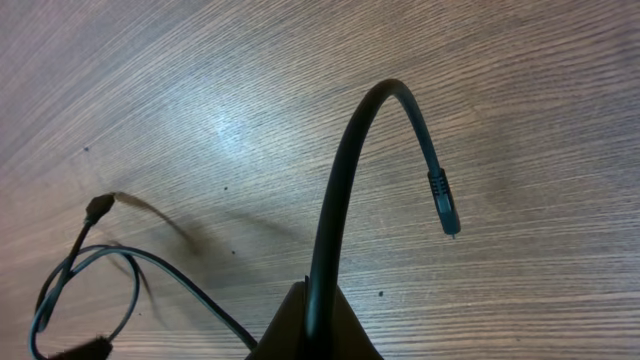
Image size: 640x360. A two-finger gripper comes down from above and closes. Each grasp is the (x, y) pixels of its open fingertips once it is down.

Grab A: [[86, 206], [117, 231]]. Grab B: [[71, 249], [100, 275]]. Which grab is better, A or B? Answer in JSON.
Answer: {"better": "A", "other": "slips"}

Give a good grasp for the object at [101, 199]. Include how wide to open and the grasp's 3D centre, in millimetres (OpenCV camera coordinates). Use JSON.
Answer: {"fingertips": [[84, 209], [112, 237]], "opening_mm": 48, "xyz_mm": [-247, 50, 363]}

